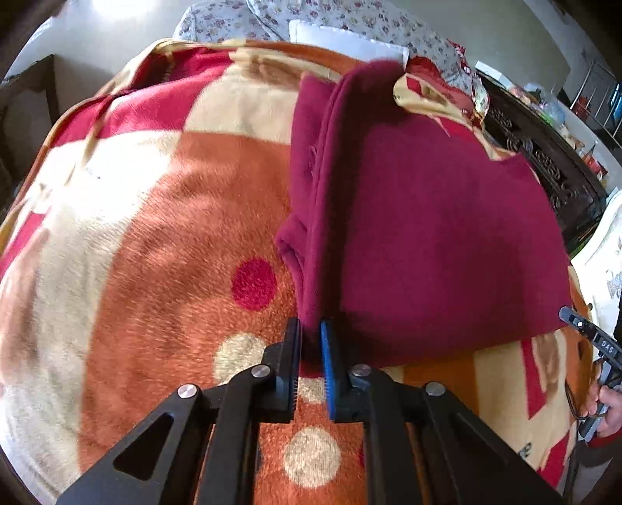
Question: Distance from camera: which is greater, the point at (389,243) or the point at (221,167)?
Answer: I'd go with the point at (221,167).

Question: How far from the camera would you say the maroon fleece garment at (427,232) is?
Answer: It's 0.133 metres away.

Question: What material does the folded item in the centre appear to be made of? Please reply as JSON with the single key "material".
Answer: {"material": "soft fabric, possibly fleece"}

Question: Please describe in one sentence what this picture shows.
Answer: A folded maroon cloth item lies on a patterned orange, cream and red blanket, with dark gripper jaws in the foreground and part of another person's or operator's hand near a second tool at the right edge.

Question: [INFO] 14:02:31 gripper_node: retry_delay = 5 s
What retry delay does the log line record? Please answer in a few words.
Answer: 5 s

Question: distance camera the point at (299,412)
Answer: Maybe 0.108 metres.

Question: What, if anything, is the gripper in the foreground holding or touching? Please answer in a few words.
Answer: Apparently the edge of the maroon fabric.

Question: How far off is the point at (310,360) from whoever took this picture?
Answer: Maybe 0.114 metres.

